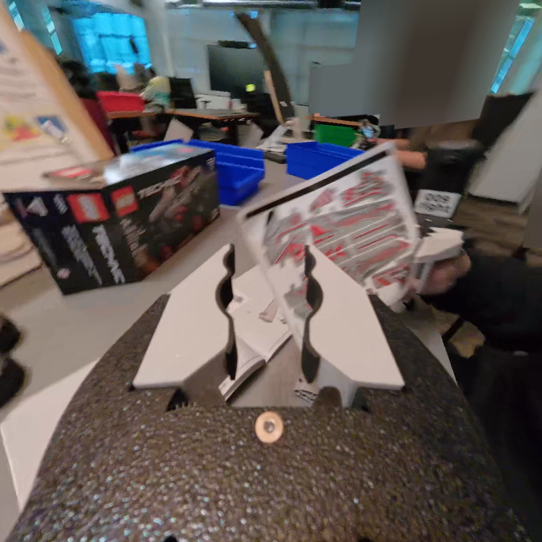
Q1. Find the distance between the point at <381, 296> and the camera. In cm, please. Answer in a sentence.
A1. The picture puts the point at <381, 296> at a depth of 16.9 centimetres.

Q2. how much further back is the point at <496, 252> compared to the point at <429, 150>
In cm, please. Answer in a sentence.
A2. The point at <496, 252> sits deeper in the scene than the point at <429, 150>, by 178.5 centimetres.

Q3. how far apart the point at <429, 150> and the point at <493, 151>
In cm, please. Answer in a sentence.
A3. The point at <429, 150> and the point at <493, 151> are 411.9 centimetres apart.

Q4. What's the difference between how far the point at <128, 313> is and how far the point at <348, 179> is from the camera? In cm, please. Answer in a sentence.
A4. Compared with the point at <348, 179>, the point at <128, 313> is farther from the lens by 13.4 centimetres.

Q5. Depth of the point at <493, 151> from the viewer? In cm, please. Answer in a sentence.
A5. The distance between the lens and the point at <493, 151> is 299.4 centimetres.

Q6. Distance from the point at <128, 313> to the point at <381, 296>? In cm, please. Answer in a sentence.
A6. Going straight from the point at <381, 296> to the point at <128, 313> covers 29.1 centimetres.

